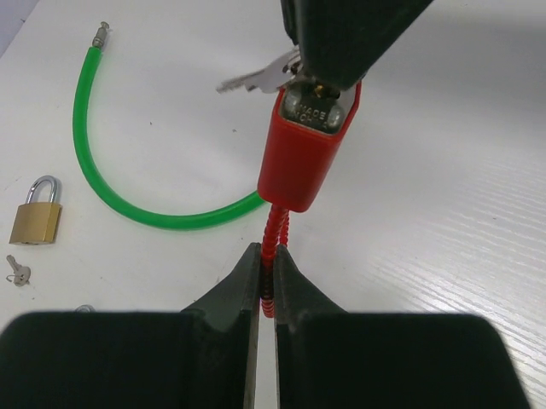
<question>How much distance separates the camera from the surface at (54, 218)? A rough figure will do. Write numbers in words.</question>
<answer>Three hundred nineteen millimetres.</answer>
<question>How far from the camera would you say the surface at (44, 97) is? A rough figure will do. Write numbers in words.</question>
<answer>Three hundred ninety-one millimetres.</answer>
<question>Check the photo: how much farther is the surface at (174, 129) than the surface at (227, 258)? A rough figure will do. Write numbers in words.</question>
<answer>Fifty-four millimetres.</answer>
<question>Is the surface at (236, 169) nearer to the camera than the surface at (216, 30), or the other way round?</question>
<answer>The surface at (236, 169).</answer>
